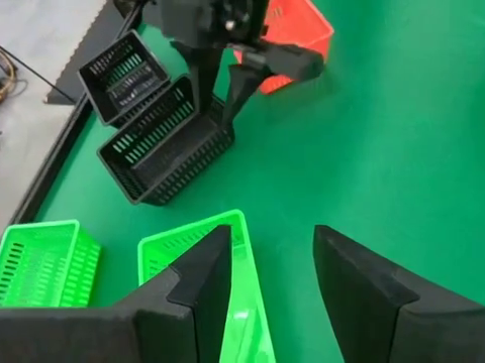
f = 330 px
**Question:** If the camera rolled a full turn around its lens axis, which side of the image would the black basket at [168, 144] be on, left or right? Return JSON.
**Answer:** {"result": "left"}

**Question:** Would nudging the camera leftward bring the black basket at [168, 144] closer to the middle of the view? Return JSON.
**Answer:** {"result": "yes"}

